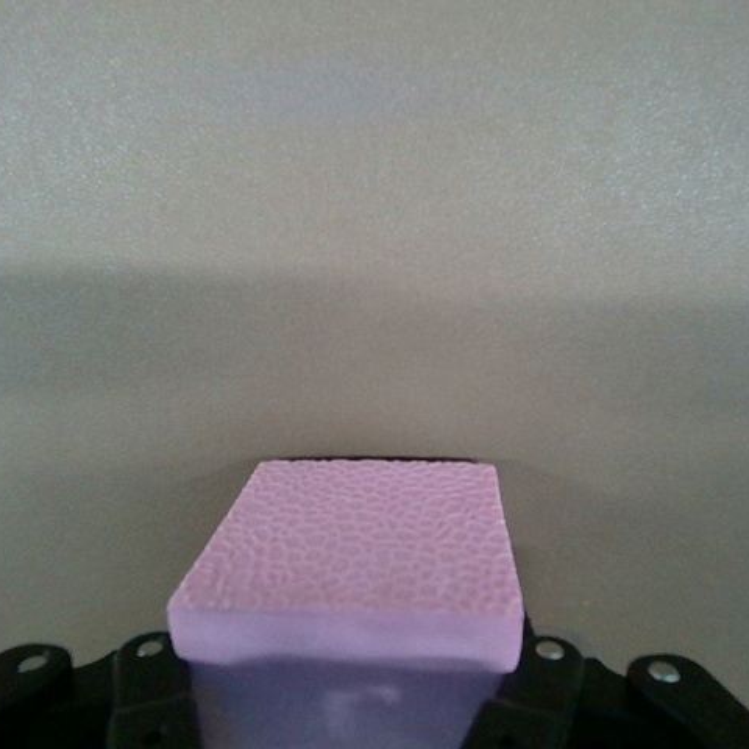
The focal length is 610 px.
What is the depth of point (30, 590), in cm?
16.6
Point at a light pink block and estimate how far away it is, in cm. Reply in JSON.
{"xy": [339, 560], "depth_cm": 11.1}
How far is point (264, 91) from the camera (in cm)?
13.8
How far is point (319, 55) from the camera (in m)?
0.137
